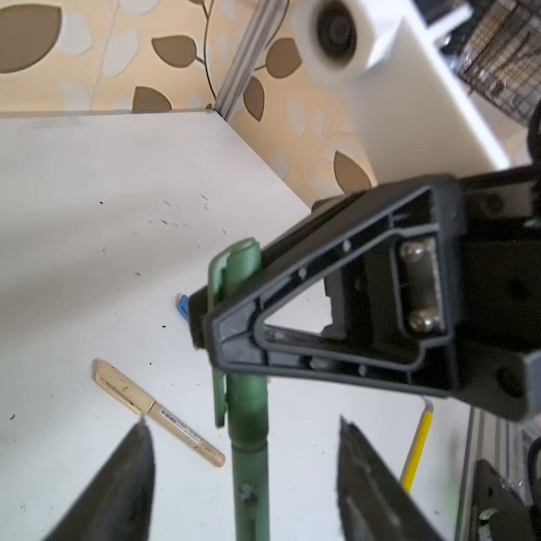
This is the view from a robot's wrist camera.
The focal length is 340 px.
TCP correction for the green pen at column 248, row 472: 0.0in to the right; 0.5in down
viewer distance to the green pen at column 248, row 472: 4.0in
